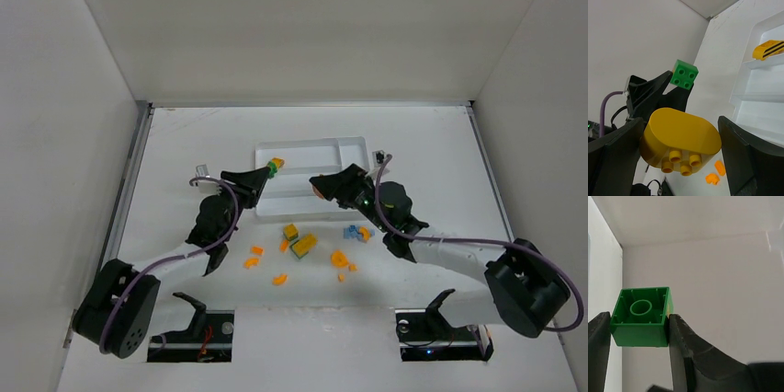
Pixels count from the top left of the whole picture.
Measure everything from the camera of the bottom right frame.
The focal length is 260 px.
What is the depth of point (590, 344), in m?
0.096
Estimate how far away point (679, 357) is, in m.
0.096
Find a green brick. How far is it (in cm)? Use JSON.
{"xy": [641, 316], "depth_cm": 14.6}
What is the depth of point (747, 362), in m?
0.772
